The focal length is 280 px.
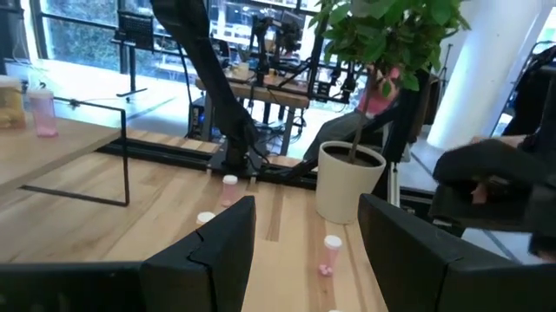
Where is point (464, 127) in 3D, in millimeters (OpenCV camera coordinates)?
(2513, -423, 3820)

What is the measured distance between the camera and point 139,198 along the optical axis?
539mm

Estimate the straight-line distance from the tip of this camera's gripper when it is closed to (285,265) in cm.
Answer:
36.4

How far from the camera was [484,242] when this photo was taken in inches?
89.15

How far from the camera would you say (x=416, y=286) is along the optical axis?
0.069 meters

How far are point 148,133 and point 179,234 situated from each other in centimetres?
46.8

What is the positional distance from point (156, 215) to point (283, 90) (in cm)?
167.6

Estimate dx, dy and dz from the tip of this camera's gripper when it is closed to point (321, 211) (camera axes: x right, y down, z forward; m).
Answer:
(0.075, 0.092, 0.478)

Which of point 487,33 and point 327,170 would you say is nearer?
point 327,170

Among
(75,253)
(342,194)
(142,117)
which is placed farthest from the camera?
(142,117)

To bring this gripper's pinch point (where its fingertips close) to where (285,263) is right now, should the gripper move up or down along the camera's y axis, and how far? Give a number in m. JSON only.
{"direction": "down", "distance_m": 0.148}

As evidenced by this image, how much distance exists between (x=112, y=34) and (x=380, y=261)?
4836 mm

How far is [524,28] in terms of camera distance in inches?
128.71

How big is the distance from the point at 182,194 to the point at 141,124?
9.233 ft

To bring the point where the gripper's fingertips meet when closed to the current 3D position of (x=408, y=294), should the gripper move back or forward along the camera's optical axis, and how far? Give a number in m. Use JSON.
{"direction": "back", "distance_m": 0.037}

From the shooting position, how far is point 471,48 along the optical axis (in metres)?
3.518

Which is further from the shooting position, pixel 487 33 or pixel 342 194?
pixel 487 33

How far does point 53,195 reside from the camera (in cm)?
50.2

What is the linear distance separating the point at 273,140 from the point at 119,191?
2398mm

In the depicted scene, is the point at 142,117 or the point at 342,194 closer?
the point at 342,194

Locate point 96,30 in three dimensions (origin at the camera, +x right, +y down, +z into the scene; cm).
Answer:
(-258.0, -179.7, 390.0)

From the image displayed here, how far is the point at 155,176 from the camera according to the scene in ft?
2.051

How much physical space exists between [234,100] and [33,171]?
377 millimetres

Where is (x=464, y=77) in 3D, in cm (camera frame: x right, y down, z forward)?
(238.7, -105.7, 362.3)

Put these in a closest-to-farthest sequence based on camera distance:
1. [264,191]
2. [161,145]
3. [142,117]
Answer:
[264,191] < [161,145] < [142,117]

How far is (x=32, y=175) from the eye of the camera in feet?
0.982

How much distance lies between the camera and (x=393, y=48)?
42.6cm
